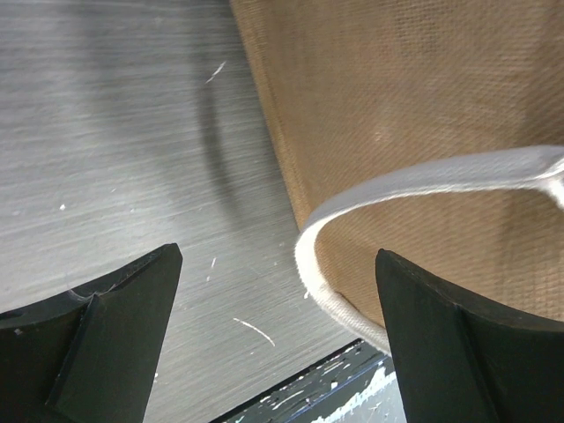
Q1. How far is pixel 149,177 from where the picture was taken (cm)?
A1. 28.1 cm

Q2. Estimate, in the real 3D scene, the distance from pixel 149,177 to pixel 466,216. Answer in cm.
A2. 23.1 cm

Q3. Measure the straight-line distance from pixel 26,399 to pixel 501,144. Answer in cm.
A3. 17.5 cm

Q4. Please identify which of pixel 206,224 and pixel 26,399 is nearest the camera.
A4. pixel 26,399

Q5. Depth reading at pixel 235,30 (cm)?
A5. 28.5 cm

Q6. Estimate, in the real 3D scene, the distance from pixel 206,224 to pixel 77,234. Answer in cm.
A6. 10.5 cm

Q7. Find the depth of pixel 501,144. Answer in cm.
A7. 14.5 cm

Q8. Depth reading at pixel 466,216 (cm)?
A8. 16.9 cm

